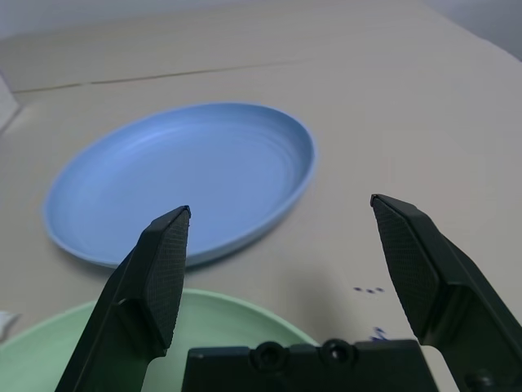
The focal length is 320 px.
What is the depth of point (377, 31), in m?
0.438
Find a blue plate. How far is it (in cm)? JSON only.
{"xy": [234, 161], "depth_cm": 26.8}
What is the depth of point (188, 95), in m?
0.374
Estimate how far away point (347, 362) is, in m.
0.059
